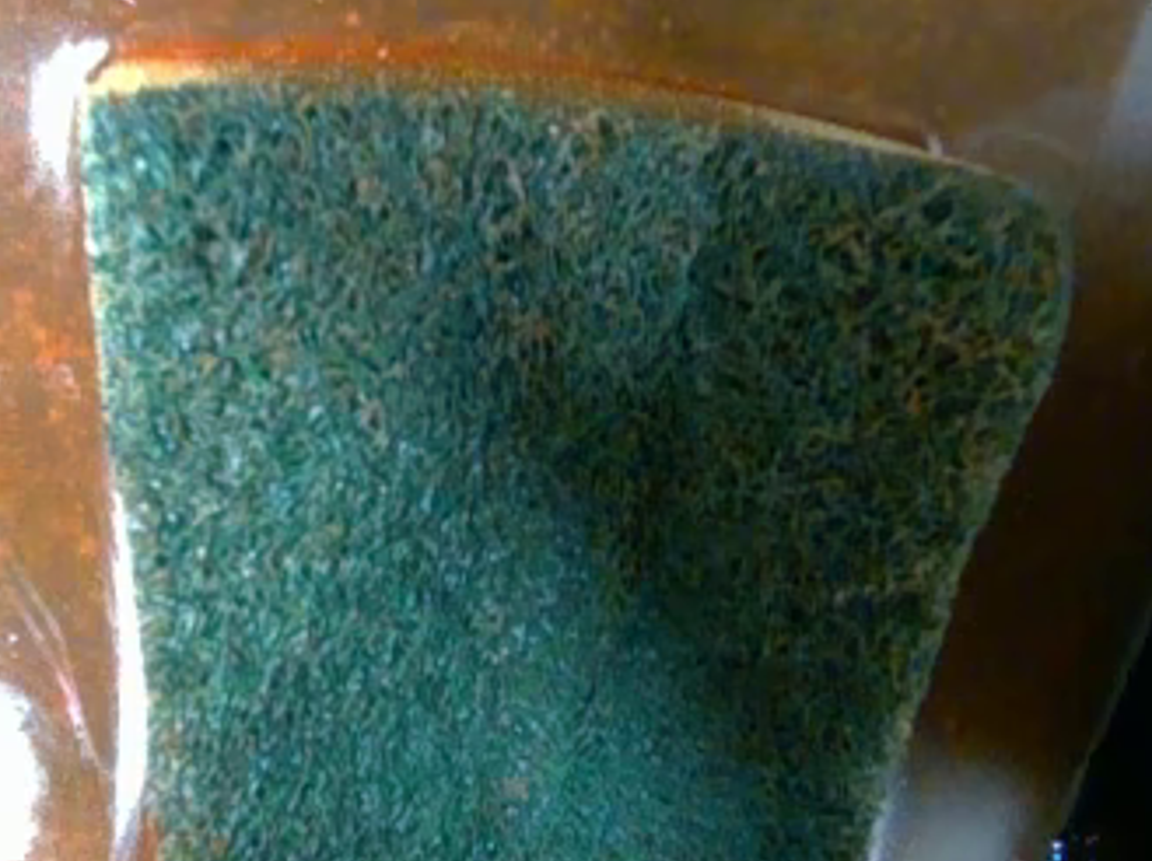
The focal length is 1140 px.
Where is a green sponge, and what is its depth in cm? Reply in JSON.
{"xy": [579, 355], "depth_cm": 6.7}
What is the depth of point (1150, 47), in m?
0.088
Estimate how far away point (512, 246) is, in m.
0.064
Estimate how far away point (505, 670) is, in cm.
7.5
